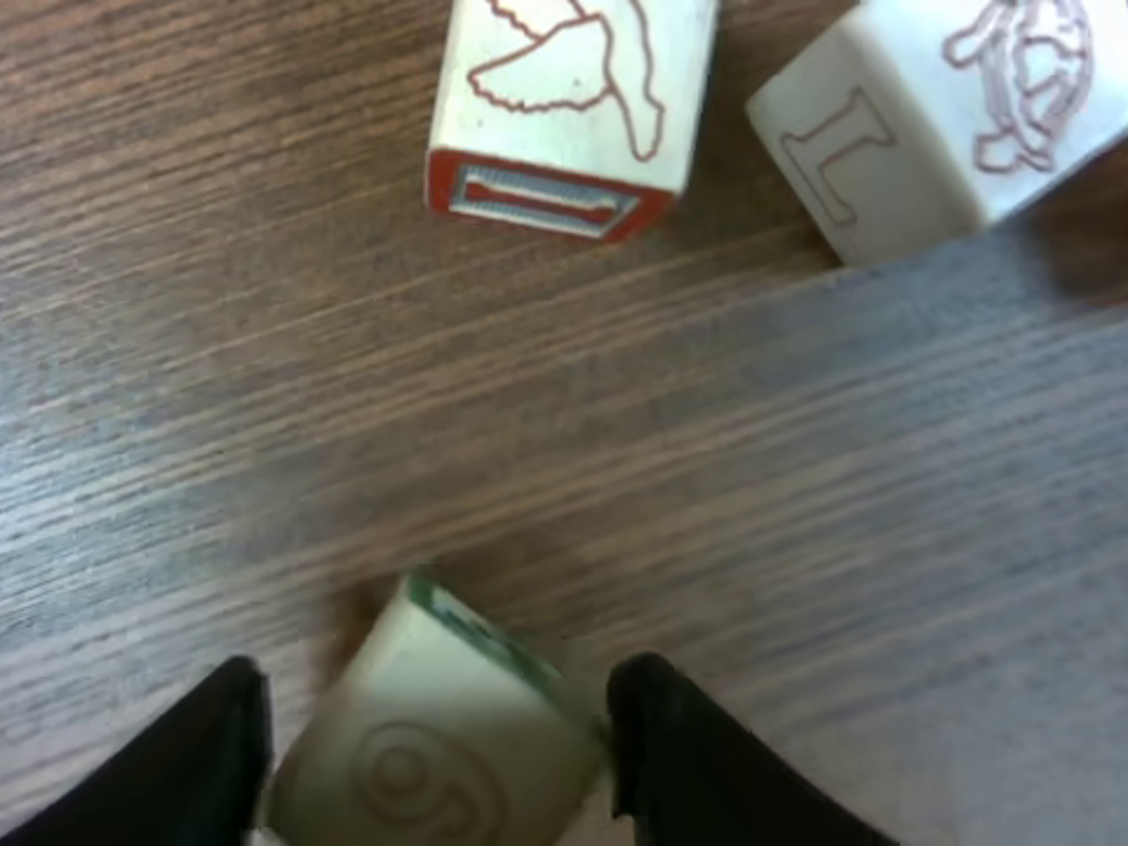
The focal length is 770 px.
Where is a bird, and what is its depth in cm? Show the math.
Pixel: (567, 97)
Opposite edges: (468, 81), (652, 81)
Span in the image = 652 - 468 = 184 px
True span ≈ 2.0 cm
Depth = focal length · true span / span in the image = 770 · 2.0 / 184 = 8.4 cm
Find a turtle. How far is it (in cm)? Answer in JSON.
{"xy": [957, 118], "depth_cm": 8.6}
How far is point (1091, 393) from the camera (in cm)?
12.0
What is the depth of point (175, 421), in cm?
11.4
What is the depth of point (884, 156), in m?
0.09
